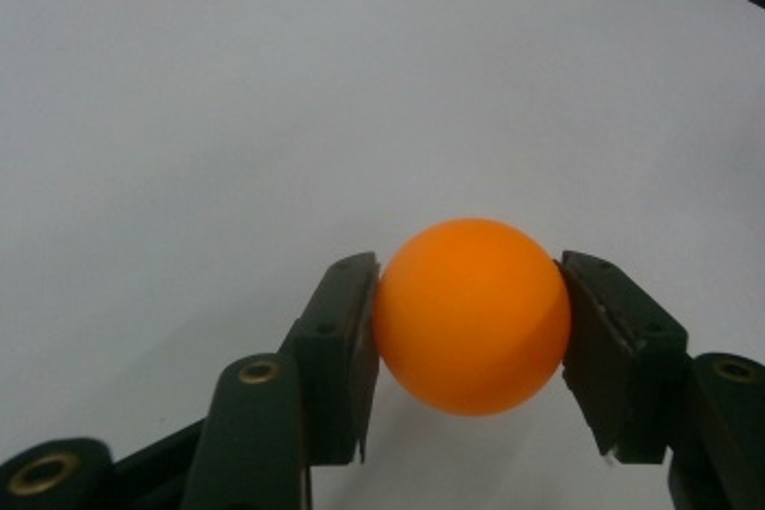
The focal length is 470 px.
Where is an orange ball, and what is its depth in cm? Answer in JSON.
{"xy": [471, 306], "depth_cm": 7.0}
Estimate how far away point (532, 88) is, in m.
0.235
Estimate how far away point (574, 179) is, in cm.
20.6
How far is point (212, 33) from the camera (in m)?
0.210
